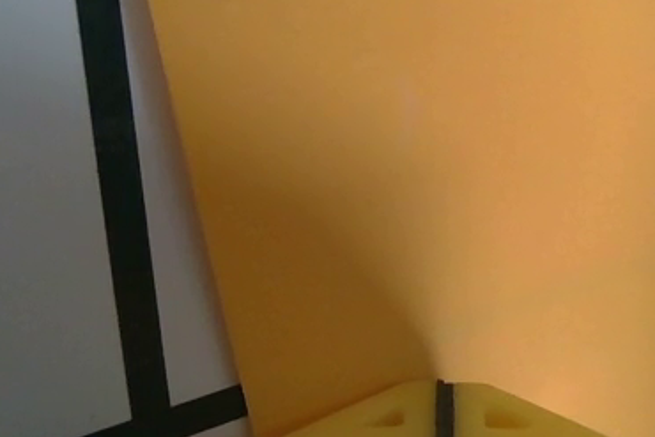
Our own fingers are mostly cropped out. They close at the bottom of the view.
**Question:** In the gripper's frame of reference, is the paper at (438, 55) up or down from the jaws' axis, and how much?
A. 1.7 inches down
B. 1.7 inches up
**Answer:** B

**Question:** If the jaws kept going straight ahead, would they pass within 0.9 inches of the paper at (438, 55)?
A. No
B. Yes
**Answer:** A

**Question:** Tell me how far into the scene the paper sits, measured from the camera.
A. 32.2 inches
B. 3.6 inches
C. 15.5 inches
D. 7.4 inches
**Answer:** B

